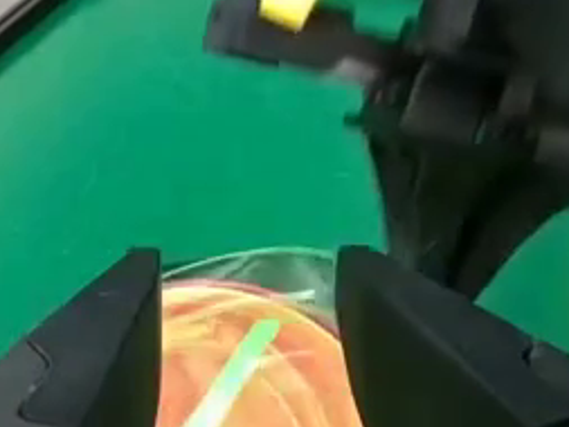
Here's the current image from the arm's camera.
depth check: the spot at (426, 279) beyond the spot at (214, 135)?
no

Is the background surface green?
Yes, the background surface is green.

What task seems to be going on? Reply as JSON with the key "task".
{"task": "reaching for or handling a round orange item on a green surface"}

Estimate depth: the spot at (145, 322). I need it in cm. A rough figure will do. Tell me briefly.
Roughly 9 cm.

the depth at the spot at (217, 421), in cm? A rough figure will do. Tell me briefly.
32 cm or so.

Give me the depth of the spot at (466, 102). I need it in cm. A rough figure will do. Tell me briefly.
I'd say 21 cm.

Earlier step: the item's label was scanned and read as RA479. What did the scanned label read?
The scanned label read RA479.

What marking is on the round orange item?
It has a pale green stripe and some lighter curved streaks.

